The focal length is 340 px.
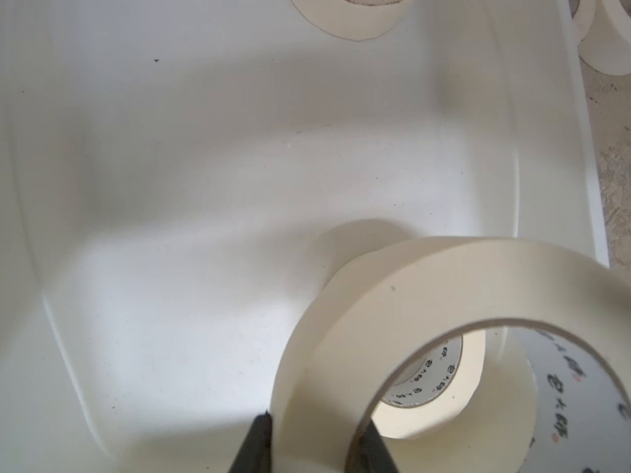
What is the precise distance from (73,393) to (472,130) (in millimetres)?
320

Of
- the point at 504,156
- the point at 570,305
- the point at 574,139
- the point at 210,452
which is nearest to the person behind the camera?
the point at 570,305

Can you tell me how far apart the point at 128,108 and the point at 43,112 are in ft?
0.156

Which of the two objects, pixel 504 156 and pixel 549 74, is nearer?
pixel 549 74

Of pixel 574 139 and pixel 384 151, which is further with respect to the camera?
pixel 384 151

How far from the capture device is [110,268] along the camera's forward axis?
22.4 cm

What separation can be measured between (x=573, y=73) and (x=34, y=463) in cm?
34.4

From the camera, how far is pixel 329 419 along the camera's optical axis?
7.6 centimetres

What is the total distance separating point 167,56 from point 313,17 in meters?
0.111

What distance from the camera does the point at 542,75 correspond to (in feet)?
0.721

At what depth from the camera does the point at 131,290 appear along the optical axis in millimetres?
226

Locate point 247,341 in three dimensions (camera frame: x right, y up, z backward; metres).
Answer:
(-0.048, -0.069, -0.239)

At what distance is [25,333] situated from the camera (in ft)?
0.544

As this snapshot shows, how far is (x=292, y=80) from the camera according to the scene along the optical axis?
0.858 feet

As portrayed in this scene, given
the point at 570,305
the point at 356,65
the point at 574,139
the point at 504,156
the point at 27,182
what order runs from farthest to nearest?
the point at 356,65
the point at 504,156
the point at 574,139
the point at 27,182
the point at 570,305

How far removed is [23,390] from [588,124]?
329mm

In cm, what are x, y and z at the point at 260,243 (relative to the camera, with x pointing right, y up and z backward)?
(-3.9, -0.5, -24.7)

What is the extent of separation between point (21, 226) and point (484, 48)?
0.316 meters

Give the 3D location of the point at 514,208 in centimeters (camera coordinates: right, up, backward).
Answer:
(14.5, 1.9, -24.8)

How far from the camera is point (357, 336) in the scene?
0.078 m

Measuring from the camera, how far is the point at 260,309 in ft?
0.797

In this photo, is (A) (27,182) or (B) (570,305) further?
(A) (27,182)

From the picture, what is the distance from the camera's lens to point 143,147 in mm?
235
